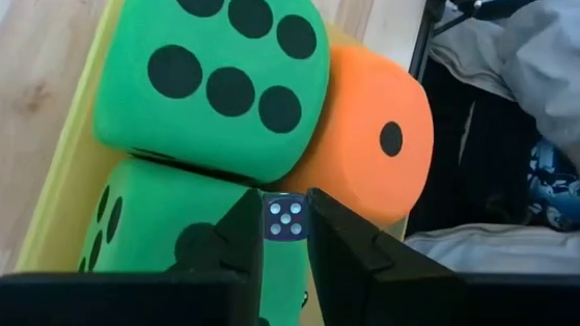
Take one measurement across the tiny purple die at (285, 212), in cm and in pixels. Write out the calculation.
Actual span ≈ 1.3 cm
Opposite edges: (285, 193), (285, 240)
Apparent span = 240 − 193 = 47 px
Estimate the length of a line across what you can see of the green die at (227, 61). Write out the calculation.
Actual span ≈ 7.6 cm
Opposite edges: (114, 35), (326, 84)
Apparent span = √((326 − 114)² + (84 − 35)²) = 218 px
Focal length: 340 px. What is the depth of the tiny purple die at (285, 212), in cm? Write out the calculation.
Distance = focal length × actual span ÷ apparent span = 340 × 1.3 ÷ 47 = 9.4 cm
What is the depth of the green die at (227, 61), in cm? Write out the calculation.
Distance = focal length × actual span ÷ apparent span = 340 × 7.6 ÷ 218 = 11.9 cm
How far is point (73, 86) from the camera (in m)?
0.164
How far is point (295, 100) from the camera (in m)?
0.122
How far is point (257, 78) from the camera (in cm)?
11.6
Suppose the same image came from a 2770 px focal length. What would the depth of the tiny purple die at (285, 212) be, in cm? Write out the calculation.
Distance = focal length × actual span ÷ apparent span = 2770 × 1.3 ÷ 47 = 76.6 cm
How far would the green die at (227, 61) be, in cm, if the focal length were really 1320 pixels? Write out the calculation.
Distance = focal length × actual span ÷ apparent span = 1320 × 7.6 ÷ 218 = 46.0 cm
